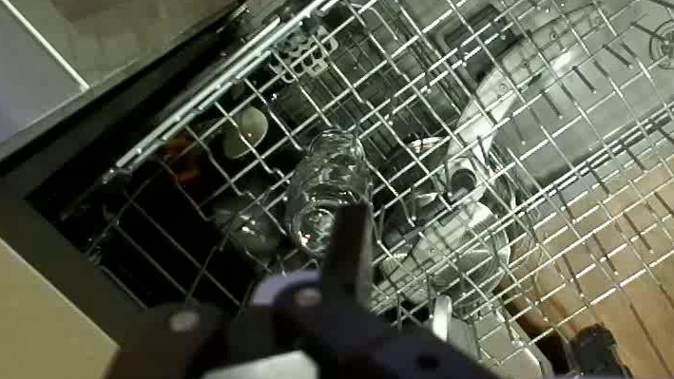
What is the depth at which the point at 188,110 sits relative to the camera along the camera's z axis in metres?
0.584

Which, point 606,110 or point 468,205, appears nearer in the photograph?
point 468,205

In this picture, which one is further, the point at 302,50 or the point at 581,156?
the point at 581,156

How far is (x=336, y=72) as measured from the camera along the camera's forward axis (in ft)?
3.028

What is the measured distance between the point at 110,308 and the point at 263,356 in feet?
1.265

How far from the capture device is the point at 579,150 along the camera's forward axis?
113.0 cm

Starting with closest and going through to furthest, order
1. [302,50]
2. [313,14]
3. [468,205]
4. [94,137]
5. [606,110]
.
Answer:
[313,14] → [94,137] → [468,205] → [302,50] → [606,110]

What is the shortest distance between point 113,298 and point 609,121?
0.881 m

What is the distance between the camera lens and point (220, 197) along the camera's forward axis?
0.806 metres

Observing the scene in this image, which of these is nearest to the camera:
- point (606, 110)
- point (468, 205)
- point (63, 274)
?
point (63, 274)

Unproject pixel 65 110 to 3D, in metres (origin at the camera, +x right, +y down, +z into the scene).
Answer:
(-0.215, -0.064, 0.593)

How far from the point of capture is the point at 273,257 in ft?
2.629

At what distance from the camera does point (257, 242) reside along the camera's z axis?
793 mm

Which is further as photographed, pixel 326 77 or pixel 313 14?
pixel 326 77

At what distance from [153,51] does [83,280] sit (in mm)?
361

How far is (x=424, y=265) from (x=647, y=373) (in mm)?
1003

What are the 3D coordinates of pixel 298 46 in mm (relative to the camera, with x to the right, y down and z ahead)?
(-46, -181, 887)

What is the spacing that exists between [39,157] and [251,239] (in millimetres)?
250

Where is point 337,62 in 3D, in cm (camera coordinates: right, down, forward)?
(0.1, -16.7, 91.5)

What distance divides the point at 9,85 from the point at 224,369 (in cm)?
49.5

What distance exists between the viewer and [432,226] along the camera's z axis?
0.789 metres

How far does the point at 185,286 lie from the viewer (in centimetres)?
71.6

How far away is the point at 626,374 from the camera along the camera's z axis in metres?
0.702
